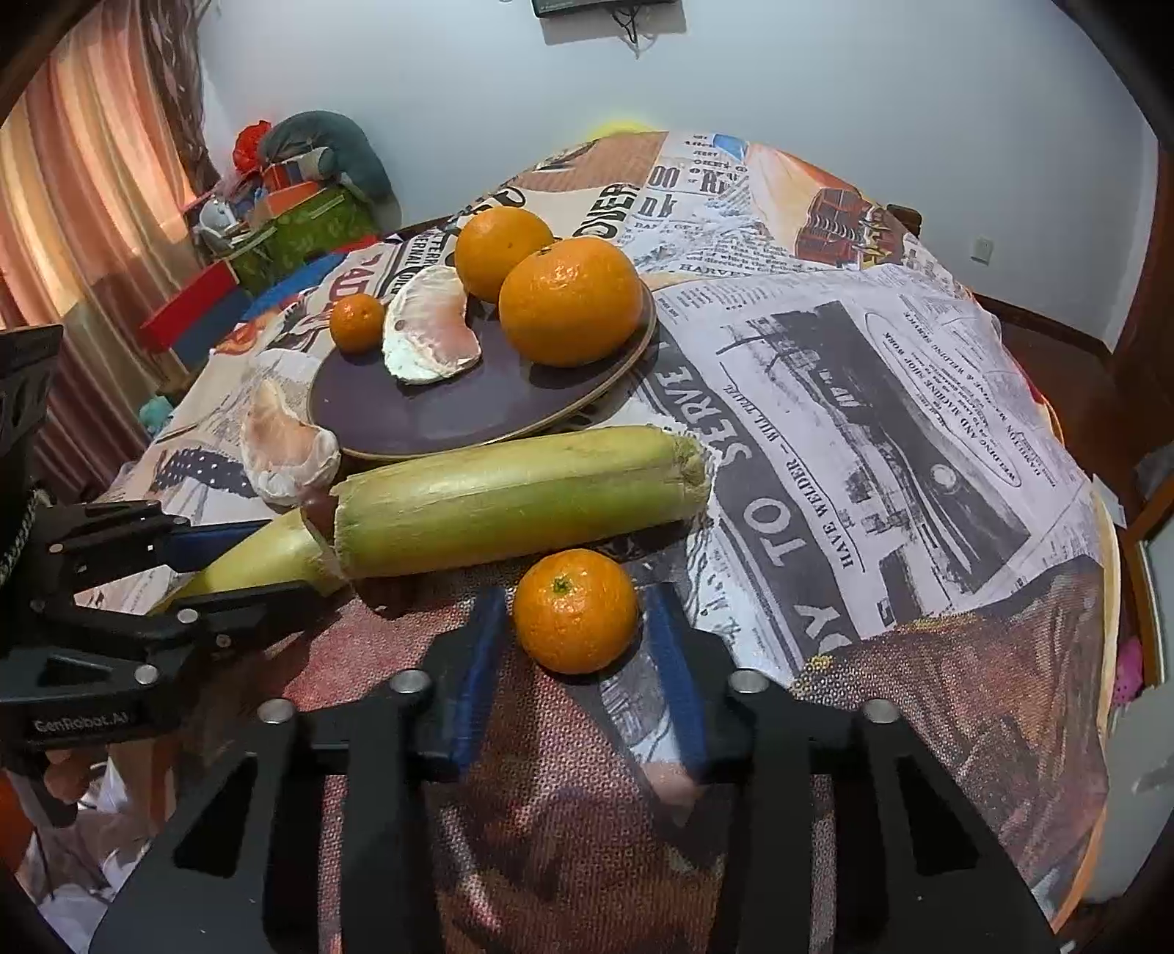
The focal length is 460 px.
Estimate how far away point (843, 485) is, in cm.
14.5
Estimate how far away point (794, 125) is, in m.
0.894
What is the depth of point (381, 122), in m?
1.120
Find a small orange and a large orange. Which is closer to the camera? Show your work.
Small orange: pixel (577, 607), depth ≈ 10.8 cm
Large orange: pixel (572, 303), depth ≈ 17.5 cm
Compare the depths: 10.8 < 17.5
Closer to the camera: small orange
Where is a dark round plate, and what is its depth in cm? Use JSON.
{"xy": [381, 419], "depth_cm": 21.4}
